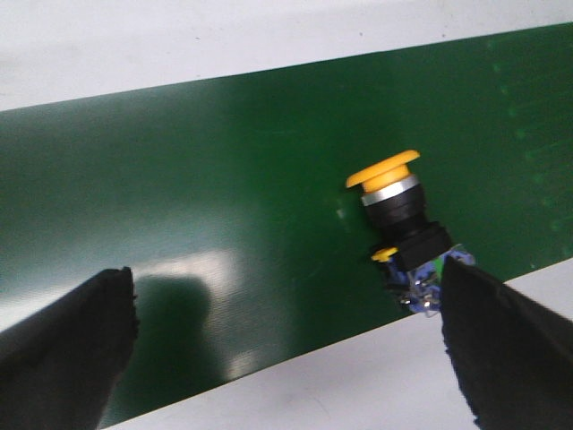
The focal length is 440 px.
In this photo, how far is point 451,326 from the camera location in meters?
0.098

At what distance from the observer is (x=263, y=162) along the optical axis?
235 mm

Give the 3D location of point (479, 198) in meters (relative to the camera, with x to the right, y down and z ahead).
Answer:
(0.108, 0.002, 0.248)

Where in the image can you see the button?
(398, 216)

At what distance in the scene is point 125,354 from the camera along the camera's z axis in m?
0.095

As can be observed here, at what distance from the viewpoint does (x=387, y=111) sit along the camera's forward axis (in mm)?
249

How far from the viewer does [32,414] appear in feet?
0.216

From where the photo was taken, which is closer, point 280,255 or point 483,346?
point 483,346

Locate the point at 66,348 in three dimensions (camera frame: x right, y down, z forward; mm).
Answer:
(-37, 26, 74)

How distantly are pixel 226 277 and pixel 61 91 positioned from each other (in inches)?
5.47

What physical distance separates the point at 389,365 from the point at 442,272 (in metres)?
0.177

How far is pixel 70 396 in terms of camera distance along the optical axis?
0.075 m

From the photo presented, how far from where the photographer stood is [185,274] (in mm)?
215

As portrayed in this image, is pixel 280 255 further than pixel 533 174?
No

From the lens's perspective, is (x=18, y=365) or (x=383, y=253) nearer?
(x=18, y=365)

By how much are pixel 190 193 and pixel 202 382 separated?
0.090 meters

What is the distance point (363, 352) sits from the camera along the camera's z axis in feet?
0.835

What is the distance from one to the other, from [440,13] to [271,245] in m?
0.200
